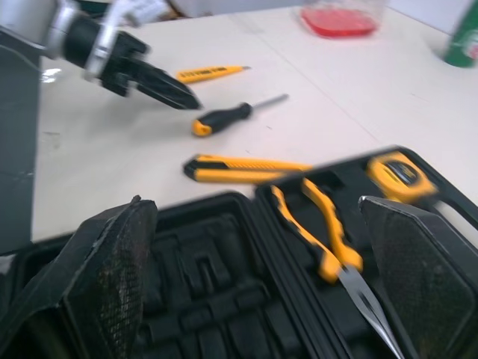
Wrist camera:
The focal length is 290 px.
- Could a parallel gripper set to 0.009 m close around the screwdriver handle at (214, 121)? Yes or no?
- no
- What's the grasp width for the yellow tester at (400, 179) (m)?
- approximately 0.054 m
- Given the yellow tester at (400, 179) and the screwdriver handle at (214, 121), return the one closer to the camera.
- the yellow tester
